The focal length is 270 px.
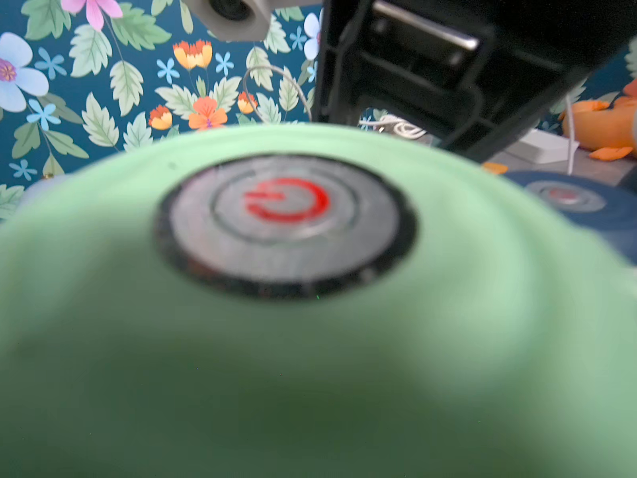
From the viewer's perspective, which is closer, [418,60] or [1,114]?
[418,60]

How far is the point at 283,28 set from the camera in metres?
0.474

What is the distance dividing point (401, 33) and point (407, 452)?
0.101 metres

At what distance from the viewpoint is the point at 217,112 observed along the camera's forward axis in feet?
1.551

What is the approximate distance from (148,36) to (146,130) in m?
0.128

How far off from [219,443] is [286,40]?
57.3 centimetres

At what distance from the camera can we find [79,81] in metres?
0.350

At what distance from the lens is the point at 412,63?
0.078 meters

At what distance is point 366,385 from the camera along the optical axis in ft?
0.256

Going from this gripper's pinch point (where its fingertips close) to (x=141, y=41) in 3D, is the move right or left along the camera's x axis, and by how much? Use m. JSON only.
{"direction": "left", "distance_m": 0.252}

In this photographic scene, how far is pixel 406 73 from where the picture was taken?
80mm

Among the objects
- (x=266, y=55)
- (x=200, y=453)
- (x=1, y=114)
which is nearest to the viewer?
(x=200, y=453)

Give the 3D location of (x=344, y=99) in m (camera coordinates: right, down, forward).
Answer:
(0.008, -0.046, 0.096)

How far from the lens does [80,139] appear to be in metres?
0.378

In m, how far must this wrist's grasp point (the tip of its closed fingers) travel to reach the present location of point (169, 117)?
0.487

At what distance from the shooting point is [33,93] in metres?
0.328

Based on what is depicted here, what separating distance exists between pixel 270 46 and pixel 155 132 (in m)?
0.248

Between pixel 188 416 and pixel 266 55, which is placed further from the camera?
pixel 266 55

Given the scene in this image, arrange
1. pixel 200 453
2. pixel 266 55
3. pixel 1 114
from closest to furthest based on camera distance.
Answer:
pixel 200 453 → pixel 1 114 → pixel 266 55

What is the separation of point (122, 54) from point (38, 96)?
12.7 cm

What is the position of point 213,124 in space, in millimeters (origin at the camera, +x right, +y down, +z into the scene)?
(-197, -200, 479)

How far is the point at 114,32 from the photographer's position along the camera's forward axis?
1.153 feet

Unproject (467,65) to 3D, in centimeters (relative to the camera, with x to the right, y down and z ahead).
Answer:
(3.5, -3.9, 6.8)

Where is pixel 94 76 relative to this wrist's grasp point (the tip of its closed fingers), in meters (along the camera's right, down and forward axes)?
(-0.317, -0.274, 0.263)

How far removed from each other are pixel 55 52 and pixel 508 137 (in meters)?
0.522

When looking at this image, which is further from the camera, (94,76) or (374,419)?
(94,76)

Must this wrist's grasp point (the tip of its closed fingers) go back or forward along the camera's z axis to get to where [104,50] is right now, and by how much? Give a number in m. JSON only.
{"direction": "forward", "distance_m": 0.258}
